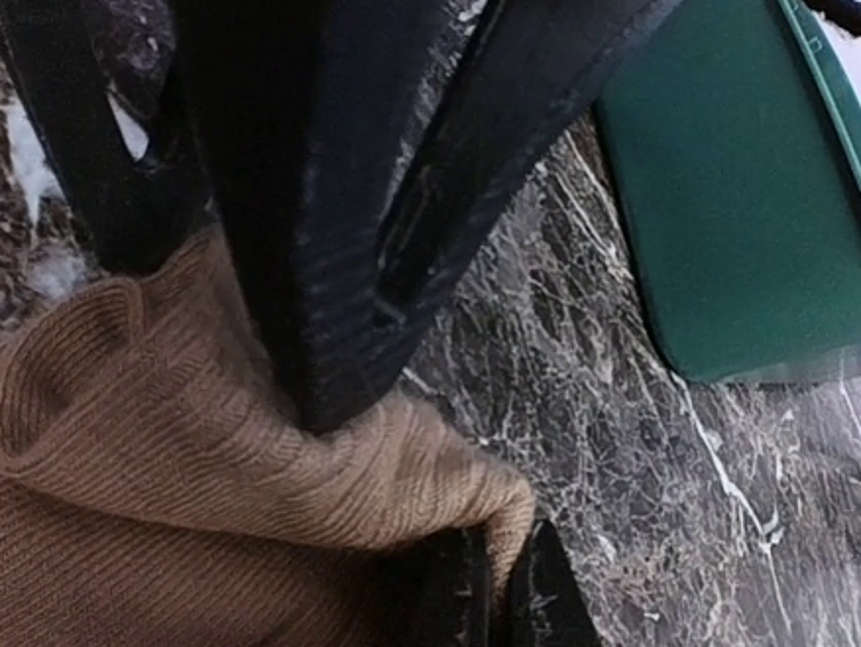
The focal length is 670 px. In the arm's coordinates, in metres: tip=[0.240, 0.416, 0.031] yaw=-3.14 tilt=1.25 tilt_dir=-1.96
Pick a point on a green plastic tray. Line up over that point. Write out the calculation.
Green plastic tray: at (775, 258)
Spot straight below the gripper: (378, 579)
Error right in the picture ≈ 0.096 m
Error up in the picture ≈ 0.090 m
Picture right, in the arm's axes = (cos(yaw), sin(yaw)) = (cos(-3.14), sin(-3.14)) = (-1.000, -0.002)
Picture up, in the arm's axes = (-sin(yaw), cos(yaw)) = (0.002, -1.000)
Move = error right × picture right + error up × picture up = 0.096 × (-1.000, -0.002) + 0.090 × (0.002, -1.000) = (-0.096, -0.090) m
New position = tip + move = (0.240, 0.416) + (-0.096, -0.090) = (0.144, 0.326) m
Length of the move = √((-0.096)² + (-0.090)²) = 0.132 m
Lined up before the move (within 0.02 m)? 0.132 ≥ 0.02, so no
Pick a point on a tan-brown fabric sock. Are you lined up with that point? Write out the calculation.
Tan-brown fabric sock: at (107, 524)
Spot straight below the gripper: (378, 579)
Error right in the picture ≈ -0.053 m
Error up in the picture ≈ -0.002 m
Picture right, in the arm's axes = (cos(yaw), sin(yaw)) = (cos(-3.14), sin(-3.14)) = (-1.000, -0.002)
Picture up, in the arm's axes = (-sin(yaw), cos(yaw)) = (0.002, -1.000)
Move = error right × picture right + error up × picture up = -0.053 × (-1.000, -0.002) + (-0.002) × (0.002, -1.000) = (0.053, 0.002) m
New position = tip + move = (0.240, 0.416) + (0.053, 0.002) = (0.293, 0.418) m
Length of the move = √(0.053² + 0.002²) = 0.053 m
Lined up (within 0.02 m)? 0.053 ≥ 0.02, so no
